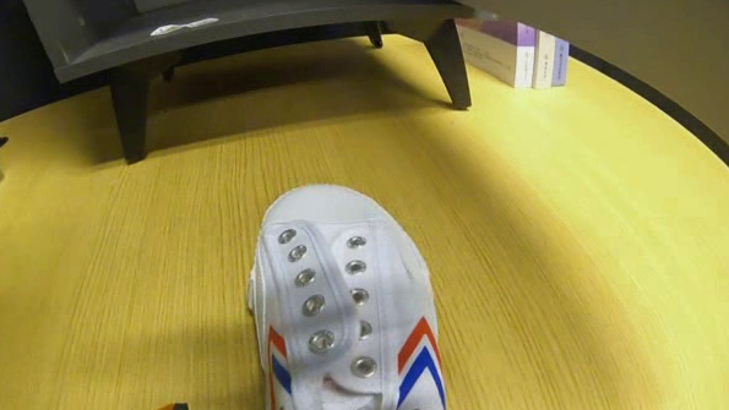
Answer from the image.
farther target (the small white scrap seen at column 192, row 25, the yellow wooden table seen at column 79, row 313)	small white scrap
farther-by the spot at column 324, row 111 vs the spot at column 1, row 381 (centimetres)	26.2
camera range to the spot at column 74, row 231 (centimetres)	26.8
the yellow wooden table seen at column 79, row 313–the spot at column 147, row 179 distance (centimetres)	16.4
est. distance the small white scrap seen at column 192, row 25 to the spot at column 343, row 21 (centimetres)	12.4
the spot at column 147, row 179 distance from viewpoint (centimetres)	32.5
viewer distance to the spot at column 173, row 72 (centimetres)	55.8
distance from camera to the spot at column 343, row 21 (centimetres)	30.0
